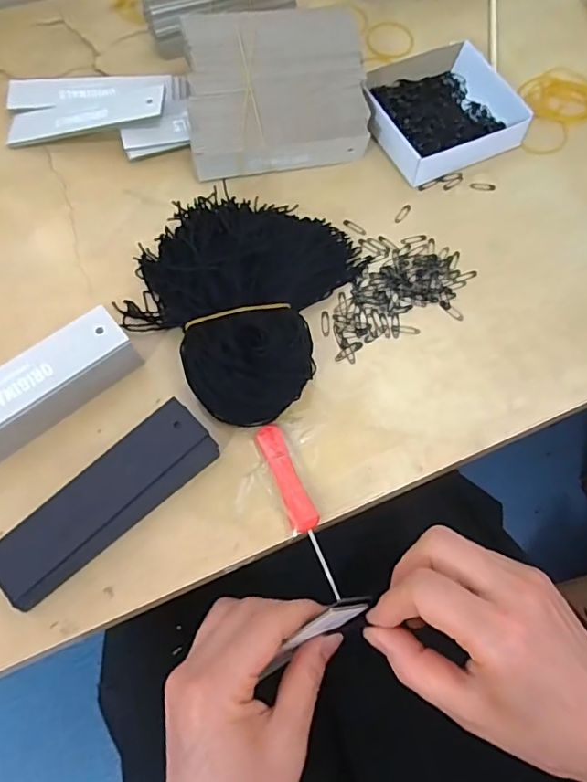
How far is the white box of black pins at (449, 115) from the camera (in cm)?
41.8
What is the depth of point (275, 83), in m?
0.362
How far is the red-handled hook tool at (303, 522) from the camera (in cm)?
29.6
